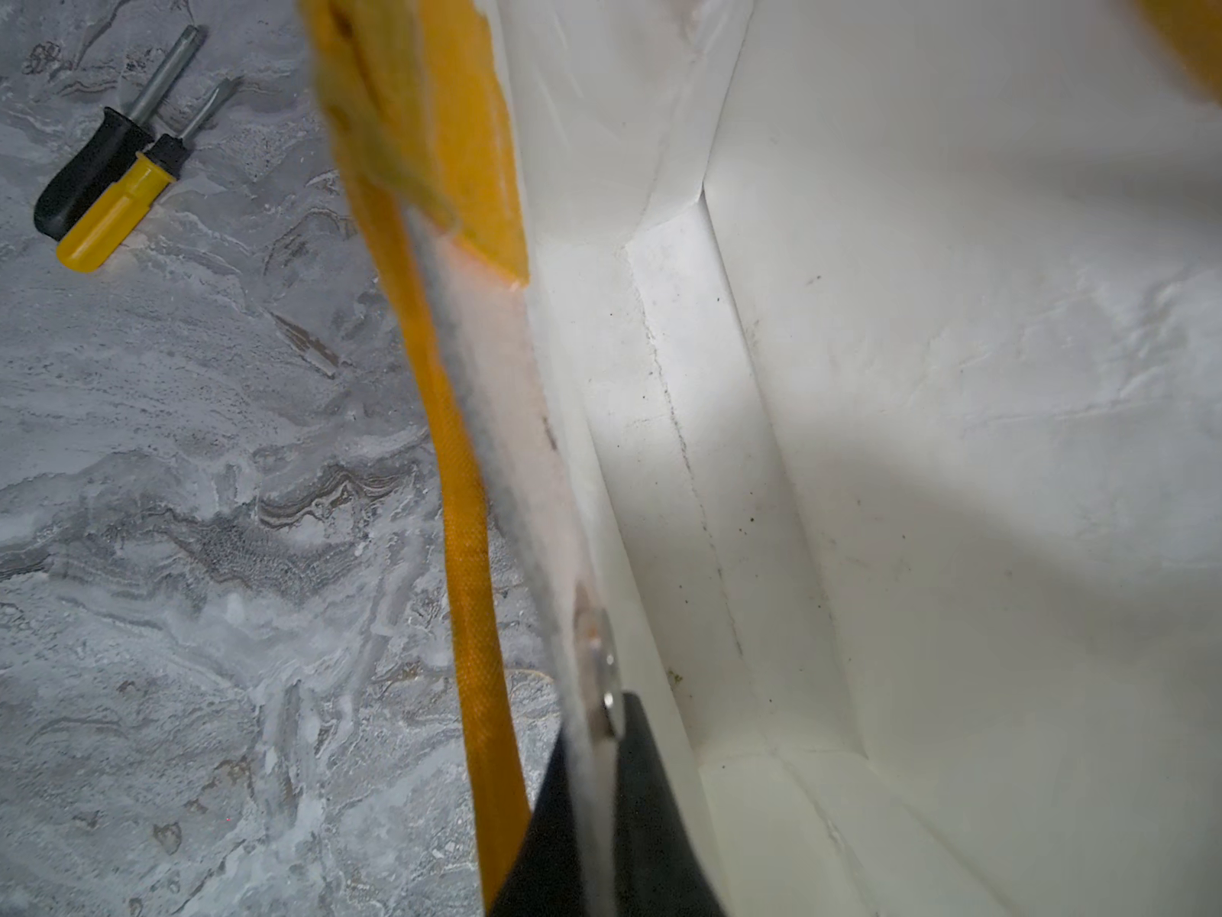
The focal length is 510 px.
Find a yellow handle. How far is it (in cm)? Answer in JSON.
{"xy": [124, 202], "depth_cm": 28.7}
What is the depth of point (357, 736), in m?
0.270
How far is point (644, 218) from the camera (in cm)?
27.3
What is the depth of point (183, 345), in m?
0.293
